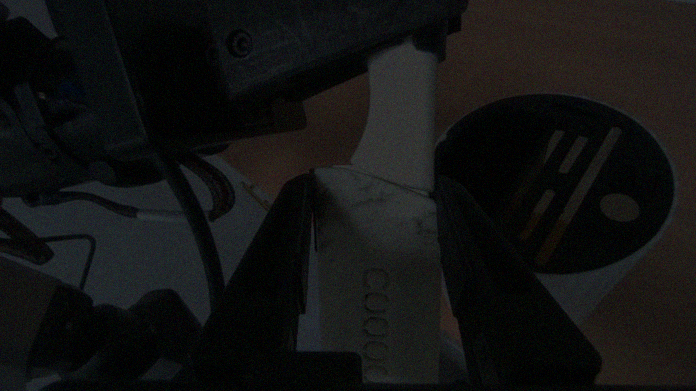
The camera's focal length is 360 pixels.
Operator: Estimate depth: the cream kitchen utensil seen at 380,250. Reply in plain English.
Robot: That's 12.0 centimetres.
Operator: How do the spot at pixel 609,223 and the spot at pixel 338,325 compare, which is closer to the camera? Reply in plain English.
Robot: That would be the spot at pixel 338,325.
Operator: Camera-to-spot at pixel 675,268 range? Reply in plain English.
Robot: That's 36.1 centimetres.
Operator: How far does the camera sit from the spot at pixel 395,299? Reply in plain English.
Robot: Around 12.2 centimetres.
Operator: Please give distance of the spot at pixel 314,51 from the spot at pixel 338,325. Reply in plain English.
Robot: The distance is about 9.0 centimetres.
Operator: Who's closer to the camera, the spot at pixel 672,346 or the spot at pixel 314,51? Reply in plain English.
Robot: The spot at pixel 314,51 is nearer.
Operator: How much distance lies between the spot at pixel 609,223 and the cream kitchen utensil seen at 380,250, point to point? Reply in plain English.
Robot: Roughly 17.6 centimetres.
